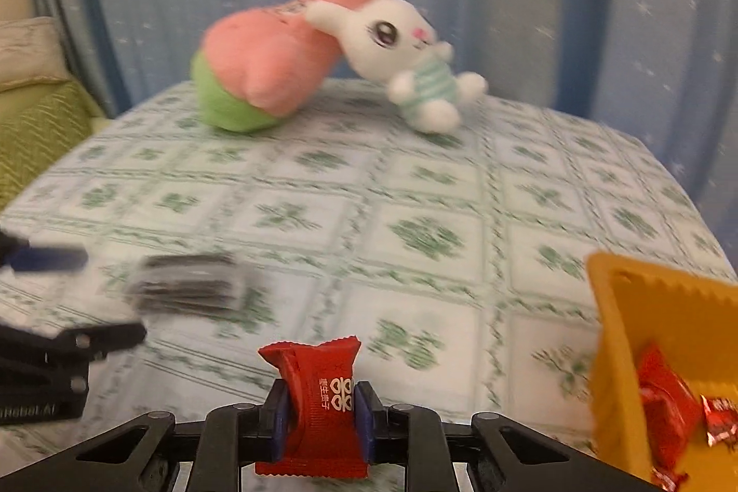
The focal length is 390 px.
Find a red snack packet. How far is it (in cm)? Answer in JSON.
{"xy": [321, 447], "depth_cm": 12.5}
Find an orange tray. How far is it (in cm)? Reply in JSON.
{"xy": [644, 302], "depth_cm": 14.9}
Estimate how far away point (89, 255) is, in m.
0.270
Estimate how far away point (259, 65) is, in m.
0.298
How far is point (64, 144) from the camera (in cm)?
88.9
